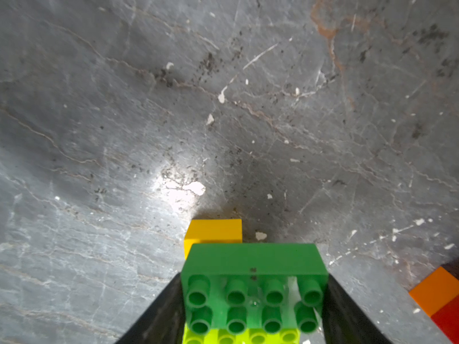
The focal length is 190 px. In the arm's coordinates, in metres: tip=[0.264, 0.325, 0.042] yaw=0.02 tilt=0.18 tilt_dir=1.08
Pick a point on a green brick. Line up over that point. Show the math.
Green brick: at (253, 261)
Spot straight below the gripper: (257, 282)
Offset right in the image ≈ -0.002 m
Offset up in the image ≈ 0.009 m
Image right, in the arm's axes = (cos(yaw), sin(yaw)) = (cos(0.02), sin(0.02)) = (1.000, 0.020)
Image up, in the arm's axes = (-sin(yaw), cos(yaw)) = (-0.020, 1.000)
Move = offset right × image right + offset up × image up = -0.002 × (1.000, 0.020) + 0.009 × (-0.020, 1.000) = (-0.002, 0.009) m
Target = tip + move = (0.264, 0.325) + (-0.002, 0.009) = (0.262, 0.334) m
Distance to move = √((-0.002)² + 0.009²) = 0.009 m
Lined up before moving (within 0.02 m)? 0.009 < 0.02, so yes
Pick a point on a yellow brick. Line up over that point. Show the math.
Yellow brick: at (214, 230)
Spot straight below the gripper: (257, 282)
Offset right in the image ≈ -0.024 m
Offset up in the image ≈ 0.011 m
Image right, in the arm's axes = (cos(yaw), sin(yaw)) = (cos(0.02), sin(0.02)) = (1.000, 0.020)
Image up, in the arm's axes = (-sin(yaw), cos(yaw)) = (-0.020, 1.000)
Move = offset right × image right + offset up × image up = -0.024 × (1.000, 0.020) + 0.011 × (-0.020, 1.000) = (-0.024, 0.011) m
Target = tip + move = (0.264, 0.325) + (-0.024, 0.011) = (0.240, 0.336) m
Distance to move = √((-0.024)² + 0.011²) = 0.026 m
Lined up before moving (within 0.02 m)? 0.026 ≥ 0.02, so no
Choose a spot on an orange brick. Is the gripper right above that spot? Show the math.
Orange brick: at (436, 290)
Spot straight below the gripper: (257, 282)
Offset right in the image ≈ 0.138 m
Offset up in the image ≈ -0.045 m
Image right, in the arm's axes = (cos(yaw), sin(yaw)) = (cos(0.02), sin(0.02)) = (1.000, 0.020)
Image up, in the arm's axes = (-sin(yaw), cos(yaw)) = (-0.020, 1.000)
Move = offset right × image right + offset up × image up = 0.138 × (1.000, 0.020) + (-0.045) × (-0.020, 1.000) = (0.139, -0.042) m
Target = tip + move = (0.264, 0.325) + (0.139, -0.042) = (0.403, 0.283) m
Distance to move = √(0.139² + (-0.042)²) = 0.145 m
Lined up (within 0.02 m)? 0.145 ≥ 0.02, so no
